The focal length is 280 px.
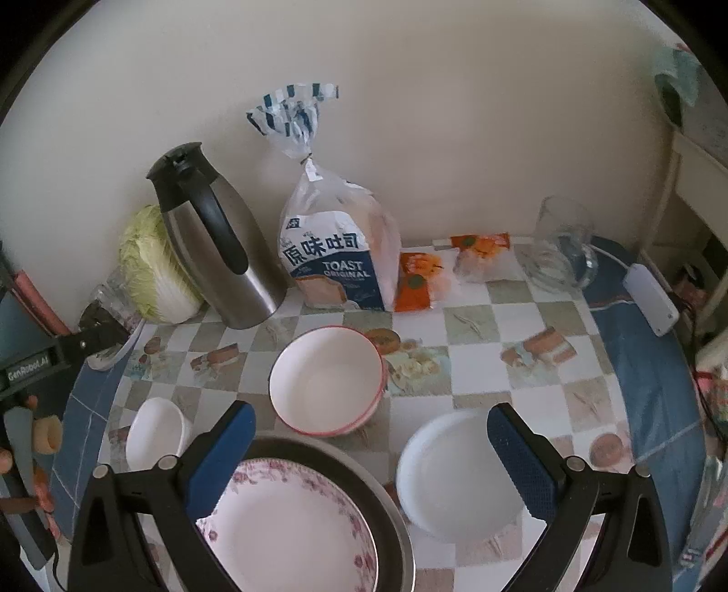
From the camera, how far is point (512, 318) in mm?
327

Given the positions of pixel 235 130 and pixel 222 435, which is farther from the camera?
pixel 235 130

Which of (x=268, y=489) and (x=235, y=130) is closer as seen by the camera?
(x=268, y=489)

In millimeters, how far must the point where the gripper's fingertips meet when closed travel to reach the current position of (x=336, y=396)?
176

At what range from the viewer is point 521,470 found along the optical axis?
2.88 inches

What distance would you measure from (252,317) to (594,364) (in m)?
0.475

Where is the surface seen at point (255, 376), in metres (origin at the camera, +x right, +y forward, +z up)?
(-0.149, 0.342, -0.073)

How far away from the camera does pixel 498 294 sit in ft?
1.163

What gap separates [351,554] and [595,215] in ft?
1.983

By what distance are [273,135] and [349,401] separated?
313 millimetres

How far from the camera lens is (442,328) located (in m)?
0.338

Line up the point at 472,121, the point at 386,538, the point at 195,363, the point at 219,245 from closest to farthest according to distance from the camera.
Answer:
the point at 386,538 → the point at 219,245 → the point at 472,121 → the point at 195,363

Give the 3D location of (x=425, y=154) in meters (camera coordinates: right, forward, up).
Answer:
(0.079, 0.338, 0.234)

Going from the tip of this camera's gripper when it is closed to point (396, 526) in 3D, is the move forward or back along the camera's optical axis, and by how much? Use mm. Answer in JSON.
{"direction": "forward", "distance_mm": 39}

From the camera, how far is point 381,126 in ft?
1.019

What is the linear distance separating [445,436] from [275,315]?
29.6 cm

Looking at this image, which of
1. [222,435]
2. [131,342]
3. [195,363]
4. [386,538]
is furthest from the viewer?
[131,342]

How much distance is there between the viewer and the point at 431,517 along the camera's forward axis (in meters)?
0.186

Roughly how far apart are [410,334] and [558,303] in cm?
21.8

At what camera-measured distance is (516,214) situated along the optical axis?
39.2cm

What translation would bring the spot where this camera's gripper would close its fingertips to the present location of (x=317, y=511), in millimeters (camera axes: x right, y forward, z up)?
(-46, 72, -131)

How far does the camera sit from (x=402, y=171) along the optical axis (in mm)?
362

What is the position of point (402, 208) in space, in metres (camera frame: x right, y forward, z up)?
(0.053, 0.410, 0.175)

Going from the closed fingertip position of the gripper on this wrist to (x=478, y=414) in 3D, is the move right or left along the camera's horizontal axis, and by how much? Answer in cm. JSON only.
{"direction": "right", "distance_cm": 9.3}

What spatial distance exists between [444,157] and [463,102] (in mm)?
91

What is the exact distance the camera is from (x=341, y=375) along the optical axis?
30.2 centimetres

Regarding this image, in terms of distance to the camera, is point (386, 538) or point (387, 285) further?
point (387, 285)
